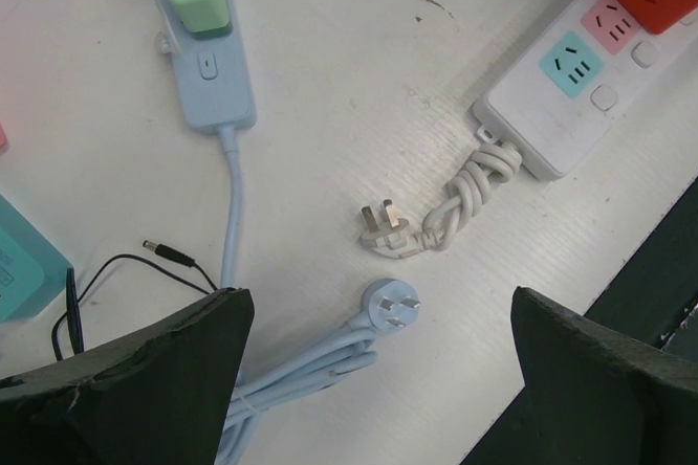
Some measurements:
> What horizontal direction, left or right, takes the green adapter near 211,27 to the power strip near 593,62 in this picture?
Right
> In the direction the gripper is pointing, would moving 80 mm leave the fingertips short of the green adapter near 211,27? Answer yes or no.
Yes
